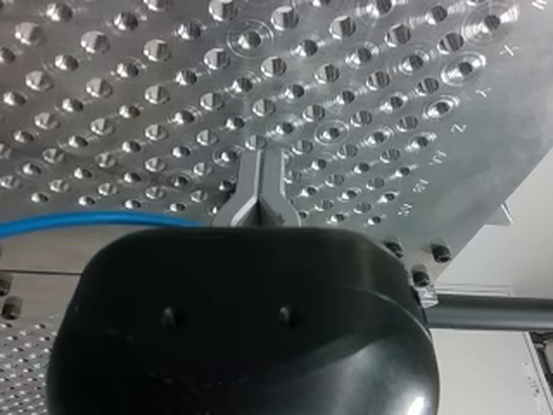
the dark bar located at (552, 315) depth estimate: 0.466 m
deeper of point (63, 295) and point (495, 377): point (495, 377)
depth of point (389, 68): 0.191 m
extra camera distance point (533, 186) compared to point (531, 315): 0.954 m
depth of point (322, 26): 0.176 m
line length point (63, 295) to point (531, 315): 0.384 m
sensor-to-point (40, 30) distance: 0.173 m
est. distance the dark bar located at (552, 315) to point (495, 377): 1.332 m
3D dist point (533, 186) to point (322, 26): 1.420 m
